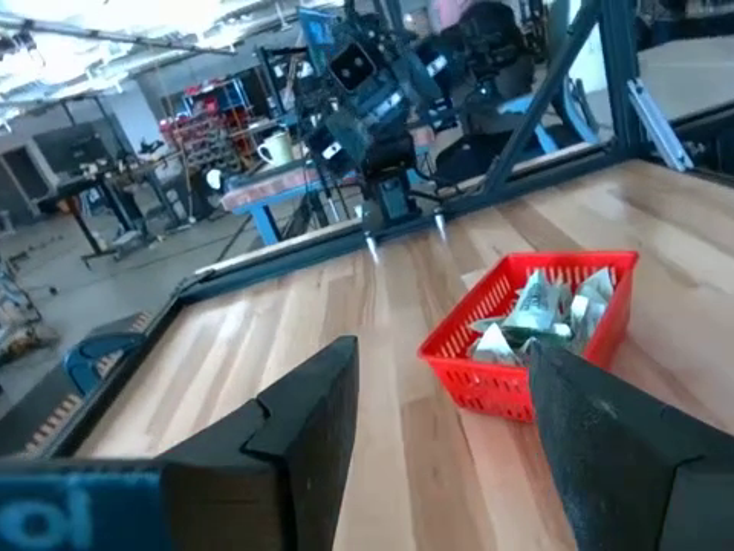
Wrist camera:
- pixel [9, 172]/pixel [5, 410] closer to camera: Pixel [5, 410].
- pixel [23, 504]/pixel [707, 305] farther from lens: Pixel [707, 305].
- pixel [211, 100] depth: 405.9 centimeters.
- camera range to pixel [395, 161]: 71.2 centimeters.
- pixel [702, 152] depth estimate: 67.8 centimeters.
